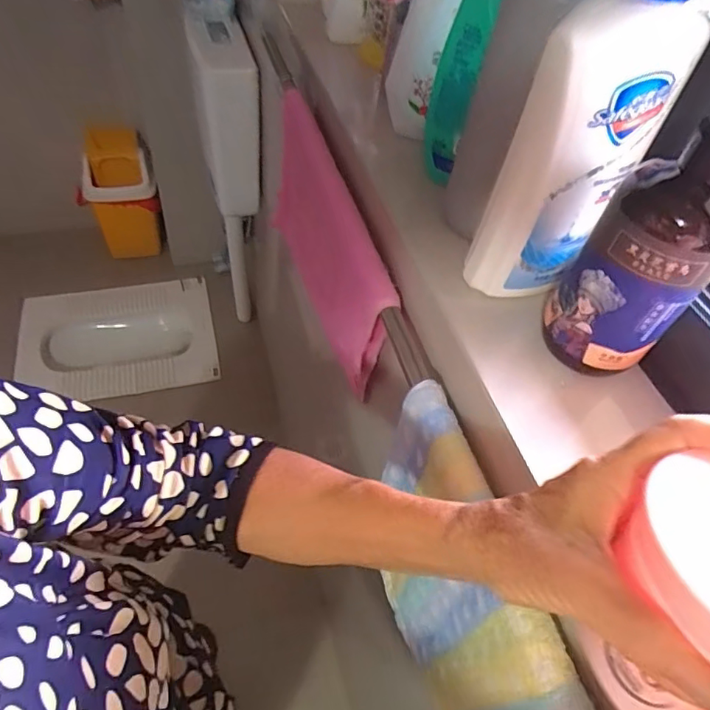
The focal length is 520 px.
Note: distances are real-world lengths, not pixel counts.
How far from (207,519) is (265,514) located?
37 mm

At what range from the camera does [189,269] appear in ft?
5.921

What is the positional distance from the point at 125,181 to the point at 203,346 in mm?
604

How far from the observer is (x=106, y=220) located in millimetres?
1624

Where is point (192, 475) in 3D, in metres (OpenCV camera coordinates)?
(-0.098, 0.072, 0.308)

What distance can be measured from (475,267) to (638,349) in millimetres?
126

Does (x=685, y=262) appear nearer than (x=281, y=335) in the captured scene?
Yes

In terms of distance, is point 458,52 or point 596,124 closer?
point 596,124

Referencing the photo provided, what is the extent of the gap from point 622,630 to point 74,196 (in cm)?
177.5

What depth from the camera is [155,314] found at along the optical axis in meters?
1.693

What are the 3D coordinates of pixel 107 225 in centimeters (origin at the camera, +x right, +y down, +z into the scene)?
(-81.9, -42.9, 165.4)

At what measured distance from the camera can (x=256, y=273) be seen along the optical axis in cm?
148.9

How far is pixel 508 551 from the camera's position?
0.236m

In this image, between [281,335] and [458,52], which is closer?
[458,52]

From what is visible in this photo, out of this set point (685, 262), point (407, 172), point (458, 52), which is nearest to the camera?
point (685, 262)

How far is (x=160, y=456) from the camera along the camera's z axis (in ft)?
0.977

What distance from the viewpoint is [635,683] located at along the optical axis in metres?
0.212

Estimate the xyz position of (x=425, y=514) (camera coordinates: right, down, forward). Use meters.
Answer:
(0.035, 0.081, 0.267)

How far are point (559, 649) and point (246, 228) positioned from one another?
1.257m

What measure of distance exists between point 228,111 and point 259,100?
0.510ft

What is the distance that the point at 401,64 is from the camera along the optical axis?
49.9cm

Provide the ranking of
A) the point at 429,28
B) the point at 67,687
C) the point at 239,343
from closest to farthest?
the point at 67,687, the point at 429,28, the point at 239,343

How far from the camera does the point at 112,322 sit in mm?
1664
